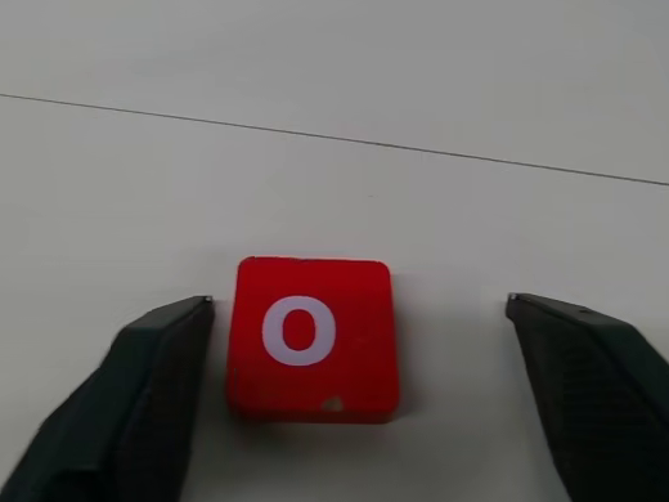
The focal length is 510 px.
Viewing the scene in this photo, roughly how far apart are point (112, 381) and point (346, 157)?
8.6cm

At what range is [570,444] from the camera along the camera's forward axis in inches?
3.14

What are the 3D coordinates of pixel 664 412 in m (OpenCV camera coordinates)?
(0.040, 0.020, 0.062)

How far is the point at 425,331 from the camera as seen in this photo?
10.7cm

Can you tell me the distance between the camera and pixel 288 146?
0.13 m

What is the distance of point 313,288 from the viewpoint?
0.10m

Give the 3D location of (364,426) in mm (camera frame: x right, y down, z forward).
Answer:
(6, 34, 96)

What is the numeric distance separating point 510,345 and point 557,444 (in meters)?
0.03

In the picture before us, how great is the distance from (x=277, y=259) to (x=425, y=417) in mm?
42

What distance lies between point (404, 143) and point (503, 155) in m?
0.03

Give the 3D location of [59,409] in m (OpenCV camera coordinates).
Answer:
(-0.034, 0.020, 0.060)

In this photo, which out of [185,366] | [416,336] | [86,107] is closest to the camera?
[185,366]

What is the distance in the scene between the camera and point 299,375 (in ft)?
0.29

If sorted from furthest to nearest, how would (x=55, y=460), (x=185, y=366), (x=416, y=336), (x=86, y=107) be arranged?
(x=86, y=107), (x=416, y=336), (x=185, y=366), (x=55, y=460)

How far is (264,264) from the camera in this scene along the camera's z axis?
9.8 cm

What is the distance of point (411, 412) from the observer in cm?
9.8

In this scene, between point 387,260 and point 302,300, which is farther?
point 387,260

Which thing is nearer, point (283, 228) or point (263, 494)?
point (263, 494)

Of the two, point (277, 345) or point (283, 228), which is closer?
point (277, 345)

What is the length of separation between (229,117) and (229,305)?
55mm

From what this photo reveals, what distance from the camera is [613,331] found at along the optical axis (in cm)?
7.5

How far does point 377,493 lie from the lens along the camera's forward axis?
0.09 metres

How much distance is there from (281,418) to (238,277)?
27 millimetres
